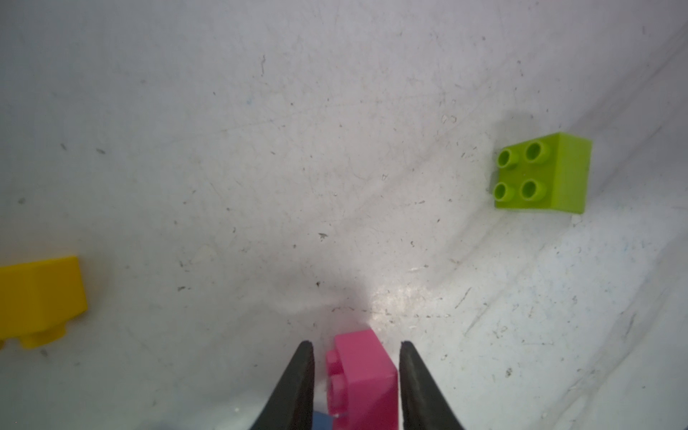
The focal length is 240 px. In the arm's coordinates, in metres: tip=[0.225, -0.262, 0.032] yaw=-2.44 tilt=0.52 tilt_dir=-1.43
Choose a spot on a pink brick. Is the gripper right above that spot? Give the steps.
Pink brick: at (363, 372)
Where the gripper would land: (356, 352)
Offset right in the picture: about 0.000 m
Offset up in the picture: about -0.004 m
Picture right, in the arm's axes = (cos(yaw), sin(yaw)) = (cos(-2.44), sin(-2.44)) = (-0.764, -0.645)
Picture up, in the arm's axes = (-sin(yaw), cos(yaw)) = (0.645, -0.764)
Move = offset right * picture right + offset up * picture up = 0.000 * (-0.764, -0.645) + (-0.004) * (0.645, -0.764) = (-0.003, 0.003) m
Goal = tip + move = (0.225, -0.262) + (-0.003, 0.003) = (0.222, -0.259) m
Distance to move = sqrt((-0.003)^2 + 0.003^2) = 0.004 m
Lined up (within 0.02 m)? 0.004 < 0.02, so yes
